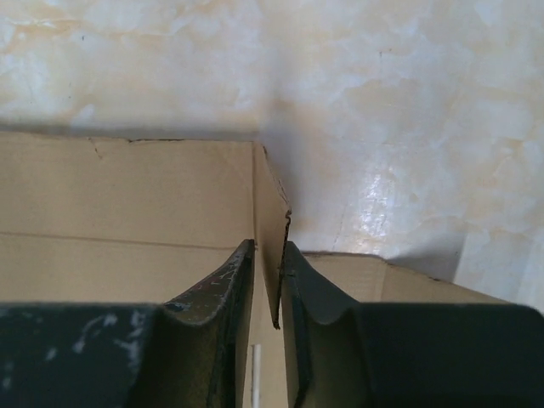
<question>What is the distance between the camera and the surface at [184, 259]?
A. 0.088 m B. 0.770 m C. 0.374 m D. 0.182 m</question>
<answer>D. 0.182 m</answer>
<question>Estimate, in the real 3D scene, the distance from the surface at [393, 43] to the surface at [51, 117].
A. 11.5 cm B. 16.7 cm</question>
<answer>B. 16.7 cm</answer>
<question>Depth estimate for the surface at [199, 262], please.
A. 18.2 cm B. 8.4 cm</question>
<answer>A. 18.2 cm</answer>
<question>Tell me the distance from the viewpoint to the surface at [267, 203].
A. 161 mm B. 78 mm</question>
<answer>A. 161 mm</answer>
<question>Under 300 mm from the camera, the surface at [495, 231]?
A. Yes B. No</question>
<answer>A. Yes</answer>
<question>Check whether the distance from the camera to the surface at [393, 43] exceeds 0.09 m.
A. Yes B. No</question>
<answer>A. Yes</answer>
